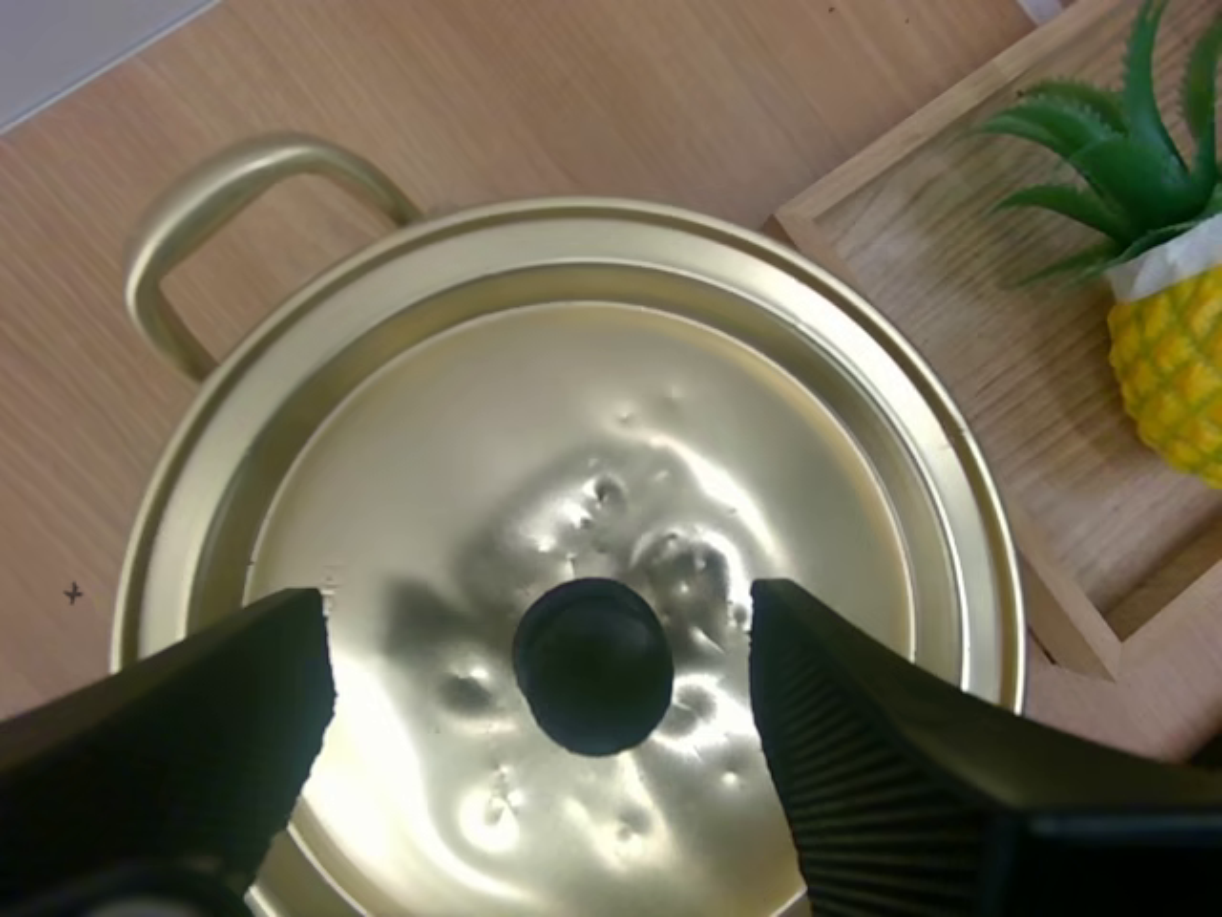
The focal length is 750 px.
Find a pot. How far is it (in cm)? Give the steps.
Position in the image: (531, 396)
Endpoints: (136, 526), (1005, 526)
Size in the image = 1005 - 136 = 869 px
True size ≈ 16.5 cm
Depth = focal length * true size / size in the image = 750 * 16.5 / 869 = 14.2 cm
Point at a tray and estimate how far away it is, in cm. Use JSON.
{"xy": [1117, 533], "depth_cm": 22.3}
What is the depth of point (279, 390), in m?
0.137
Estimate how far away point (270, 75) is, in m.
0.216
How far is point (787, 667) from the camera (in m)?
0.104
